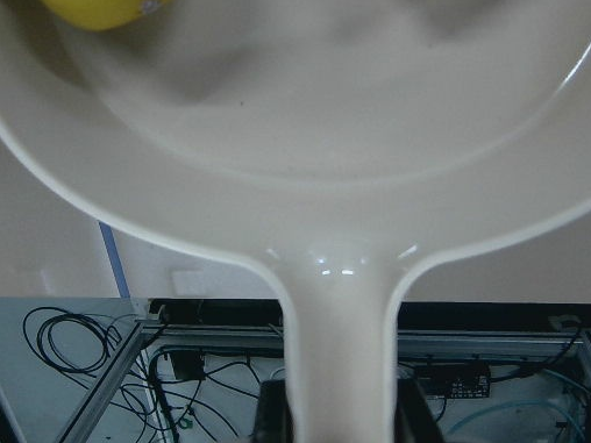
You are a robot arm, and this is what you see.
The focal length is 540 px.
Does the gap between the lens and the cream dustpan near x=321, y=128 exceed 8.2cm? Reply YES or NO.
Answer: YES
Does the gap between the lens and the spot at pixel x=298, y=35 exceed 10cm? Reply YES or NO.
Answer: YES
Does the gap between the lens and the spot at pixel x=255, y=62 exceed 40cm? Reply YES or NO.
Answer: NO
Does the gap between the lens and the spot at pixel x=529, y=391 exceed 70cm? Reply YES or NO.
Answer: YES
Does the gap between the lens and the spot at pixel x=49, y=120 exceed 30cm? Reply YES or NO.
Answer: NO
